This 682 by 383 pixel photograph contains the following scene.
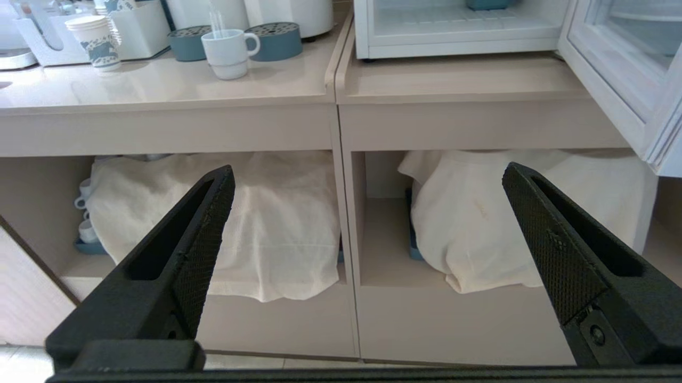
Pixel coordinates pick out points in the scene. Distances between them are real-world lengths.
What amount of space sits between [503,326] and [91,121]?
1.036 m

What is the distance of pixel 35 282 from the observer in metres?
0.948

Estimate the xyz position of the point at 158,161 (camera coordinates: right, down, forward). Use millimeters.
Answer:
(-525, -82, 978)

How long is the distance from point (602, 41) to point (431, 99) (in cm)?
22.4

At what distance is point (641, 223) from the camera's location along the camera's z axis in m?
0.754

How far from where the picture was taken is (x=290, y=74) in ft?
2.100

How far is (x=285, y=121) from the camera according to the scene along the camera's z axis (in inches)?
23.22

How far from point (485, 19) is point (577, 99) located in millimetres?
242

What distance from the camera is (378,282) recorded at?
0.858 m

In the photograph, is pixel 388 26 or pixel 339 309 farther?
pixel 339 309

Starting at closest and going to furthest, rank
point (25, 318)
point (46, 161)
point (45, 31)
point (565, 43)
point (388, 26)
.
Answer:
1. point (565, 43)
2. point (388, 26)
3. point (45, 31)
4. point (46, 161)
5. point (25, 318)

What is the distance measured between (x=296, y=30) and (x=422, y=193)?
1.448 feet

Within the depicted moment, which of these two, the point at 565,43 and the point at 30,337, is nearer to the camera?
the point at 565,43

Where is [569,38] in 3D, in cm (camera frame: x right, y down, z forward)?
(35.5, -24.0, 54.4)

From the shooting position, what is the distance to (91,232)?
98.1 centimetres

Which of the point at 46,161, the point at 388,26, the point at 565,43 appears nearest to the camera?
the point at 565,43

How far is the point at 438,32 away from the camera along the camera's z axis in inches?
24.13

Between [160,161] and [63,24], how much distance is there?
1.212ft

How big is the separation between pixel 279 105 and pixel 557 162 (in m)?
0.569

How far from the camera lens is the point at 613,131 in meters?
0.549

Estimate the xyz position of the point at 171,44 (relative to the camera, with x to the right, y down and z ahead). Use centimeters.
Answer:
(-38.3, -32.4, 76.7)

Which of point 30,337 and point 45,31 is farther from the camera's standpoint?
point 30,337

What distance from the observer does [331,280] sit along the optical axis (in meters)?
0.859
